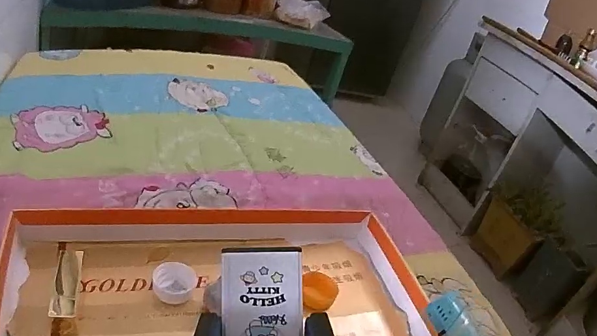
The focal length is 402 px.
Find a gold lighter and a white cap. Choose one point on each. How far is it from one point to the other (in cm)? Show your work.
Gold lighter: at (66, 288), depth ~ 24.5 cm
White cap: at (173, 282), depth ~ 26.4 cm
Difference across the image ~ 7.3 cm
Depth difference = 26.4 - 24.5 = 1.9 cm
Total distance = sqrt(difference across the image**2 + depth difference**2) = sqrt(7.3**2 + 1.9**2) = 7.5 cm
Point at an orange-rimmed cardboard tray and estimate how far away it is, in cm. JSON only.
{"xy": [179, 217], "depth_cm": 29.7}
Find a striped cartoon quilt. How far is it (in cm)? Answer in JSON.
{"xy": [166, 131], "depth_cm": 43.9}
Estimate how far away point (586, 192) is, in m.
1.127
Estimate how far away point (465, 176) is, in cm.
145.4
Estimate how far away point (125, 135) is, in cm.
41.2
